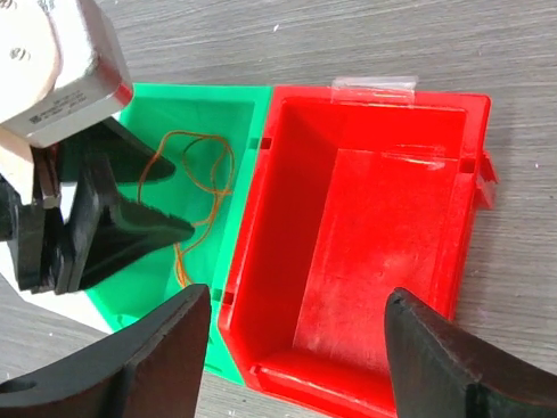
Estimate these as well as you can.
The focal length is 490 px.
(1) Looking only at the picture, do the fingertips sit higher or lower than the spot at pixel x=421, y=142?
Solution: Lower
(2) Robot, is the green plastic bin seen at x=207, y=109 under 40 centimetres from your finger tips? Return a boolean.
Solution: True
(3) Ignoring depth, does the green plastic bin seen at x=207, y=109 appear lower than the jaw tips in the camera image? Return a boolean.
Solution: False
